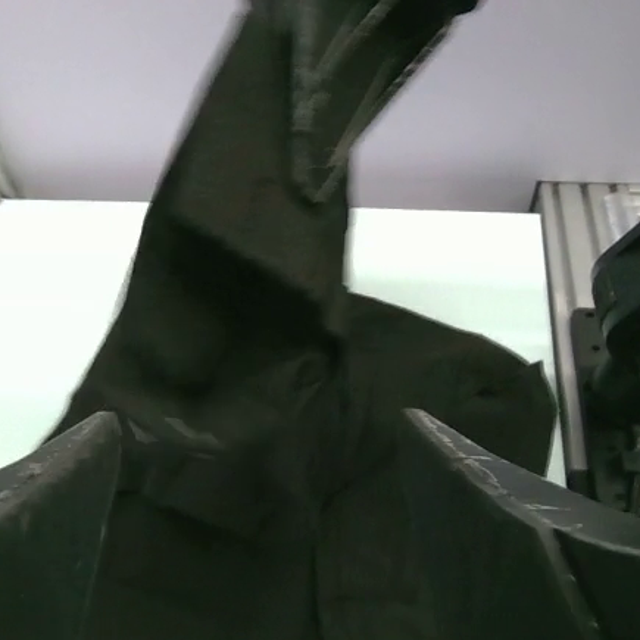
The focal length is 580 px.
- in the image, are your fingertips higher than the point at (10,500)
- yes
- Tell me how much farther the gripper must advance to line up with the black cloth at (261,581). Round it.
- 4 cm
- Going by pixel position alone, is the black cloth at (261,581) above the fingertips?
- no
